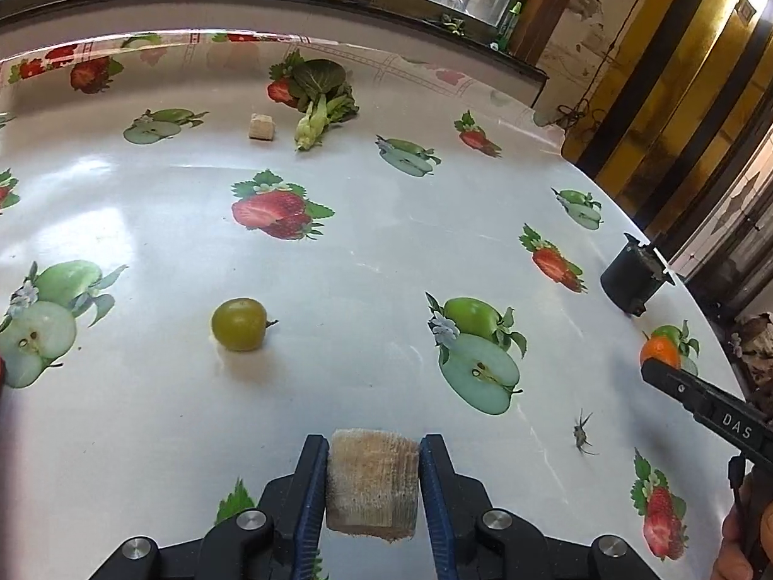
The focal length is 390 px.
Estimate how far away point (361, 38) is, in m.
0.89
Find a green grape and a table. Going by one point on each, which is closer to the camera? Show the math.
Green grape: pixel (239, 324), depth ≈ 17.4 cm
Table: pixel (393, 286), depth ≈ 25.1 cm
Compare the depths: 17.4 < 25.1
Closer: green grape
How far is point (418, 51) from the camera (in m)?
0.93
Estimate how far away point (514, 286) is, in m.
0.30
